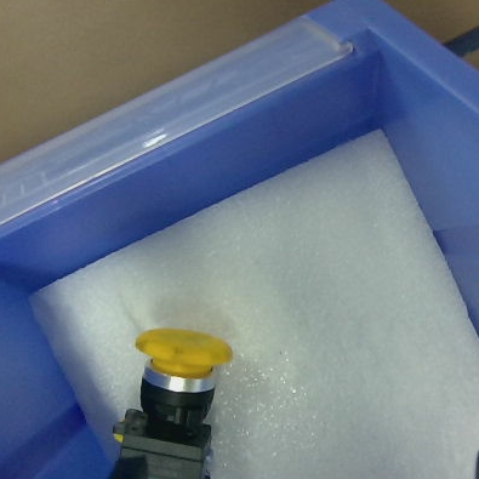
> Camera distance of the yellow-capped button (centimetres)? Leave out the unit.
20.9
> Report the longest visible dimension of the yellow-capped button. Measure in centimetres. Leave out the unit.
3.5
